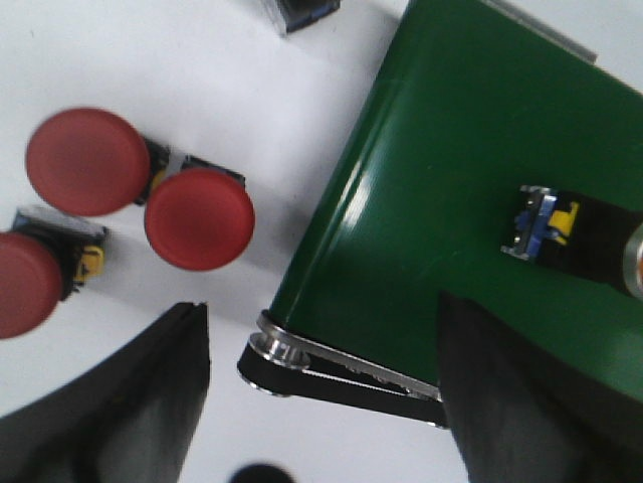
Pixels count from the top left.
Pixel (x=227, y=73) has a depth from the camera of 0.241 meters.
Comparing pixel (x=478, y=391) and pixel (x=8, y=170), the smaller distance from the camera belongs to pixel (x=478, y=391).
The distance between the lens and pixel (x=595, y=421) is 0.067 meters.
